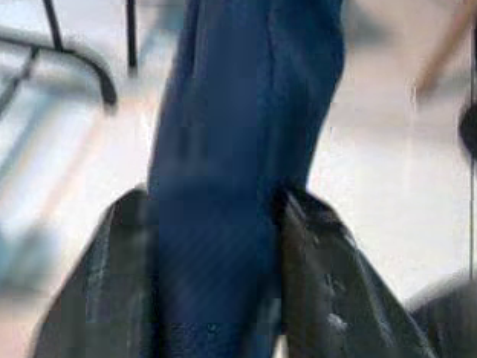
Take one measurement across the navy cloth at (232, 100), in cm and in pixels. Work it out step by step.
Real size ≈ 3.2 cm
Edges: (165, 91), (326, 113)
Apparent size = √((326 − 165)² + (113 − 91)²) = 162 px
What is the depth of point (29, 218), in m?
1.072
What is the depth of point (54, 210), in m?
1.080
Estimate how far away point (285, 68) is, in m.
0.106
